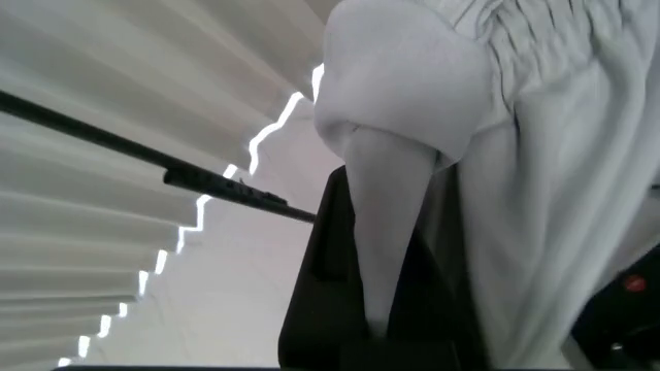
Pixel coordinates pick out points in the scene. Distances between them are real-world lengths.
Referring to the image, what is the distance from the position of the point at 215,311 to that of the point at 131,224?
491mm

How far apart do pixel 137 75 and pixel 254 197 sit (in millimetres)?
657

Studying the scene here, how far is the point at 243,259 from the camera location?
136.6 centimetres

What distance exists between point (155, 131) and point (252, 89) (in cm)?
37.4

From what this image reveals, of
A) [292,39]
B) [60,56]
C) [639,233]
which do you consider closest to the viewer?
[639,233]

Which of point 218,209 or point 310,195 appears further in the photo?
point 218,209

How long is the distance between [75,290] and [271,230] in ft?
2.98

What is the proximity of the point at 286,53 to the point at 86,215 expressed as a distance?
93.0cm

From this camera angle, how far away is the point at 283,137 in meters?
1.40

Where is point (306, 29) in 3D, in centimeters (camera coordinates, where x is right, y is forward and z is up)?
(-7.6, 120.0, 56.9)

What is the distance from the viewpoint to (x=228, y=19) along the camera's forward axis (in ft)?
3.36

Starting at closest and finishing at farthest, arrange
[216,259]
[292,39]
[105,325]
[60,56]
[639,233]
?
[639,233], [60,56], [292,39], [216,259], [105,325]

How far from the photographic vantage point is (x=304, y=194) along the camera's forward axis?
129.0cm

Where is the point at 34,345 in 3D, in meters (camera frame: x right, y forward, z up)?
(-1.382, 1.563, -0.748)

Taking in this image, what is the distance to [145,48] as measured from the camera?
96.0 centimetres

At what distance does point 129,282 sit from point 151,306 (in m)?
0.15

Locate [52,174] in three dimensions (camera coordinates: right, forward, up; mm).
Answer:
(-871, 1045, 40)

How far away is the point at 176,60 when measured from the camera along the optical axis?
3.388ft

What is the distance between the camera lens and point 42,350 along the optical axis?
1.62 m

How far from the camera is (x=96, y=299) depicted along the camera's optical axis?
1.52 m

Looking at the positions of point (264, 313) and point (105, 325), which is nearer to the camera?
point (264, 313)

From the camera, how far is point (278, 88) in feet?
4.31

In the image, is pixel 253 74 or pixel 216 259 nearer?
pixel 253 74
